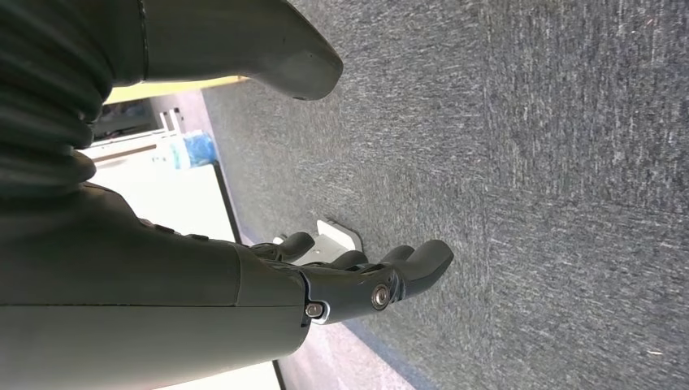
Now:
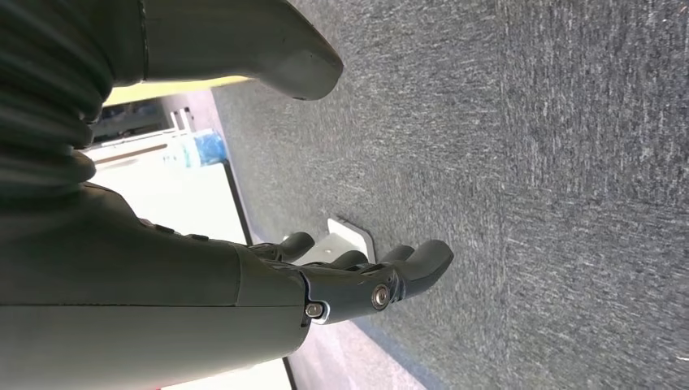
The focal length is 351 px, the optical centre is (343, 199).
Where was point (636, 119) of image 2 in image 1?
[609, 125]
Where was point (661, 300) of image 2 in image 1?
[633, 297]
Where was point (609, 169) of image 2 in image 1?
[585, 172]
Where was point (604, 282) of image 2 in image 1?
[581, 280]
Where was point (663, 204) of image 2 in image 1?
[634, 205]
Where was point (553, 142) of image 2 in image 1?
[533, 146]
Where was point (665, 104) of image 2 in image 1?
[634, 111]
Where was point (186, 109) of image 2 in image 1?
[176, 110]
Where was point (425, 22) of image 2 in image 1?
[412, 28]
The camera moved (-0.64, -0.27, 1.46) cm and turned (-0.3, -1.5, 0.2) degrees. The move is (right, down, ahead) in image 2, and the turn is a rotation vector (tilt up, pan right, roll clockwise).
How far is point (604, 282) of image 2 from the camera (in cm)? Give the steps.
In image 1: (581, 280)
Lens distortion: small
Corrected for the turn = (581, 280) rotated by (0.3, 1.5, -0.2) degrees = (595, 279)
Parallax in x = 595 − 604 = -9 px, too small to triangulate
Depth ≈ 61.8 cm
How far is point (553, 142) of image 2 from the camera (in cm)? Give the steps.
In image 1: (533, 146)
Lens distortion: small
Corrected for the turn = (533, 146) rotated by (0.3, 1.5, -0.2) degrees = (545, 143)
Parallax in x = 545 − 553 = -8 px, too small to triangulate
Depth ≈ 60.8 cm
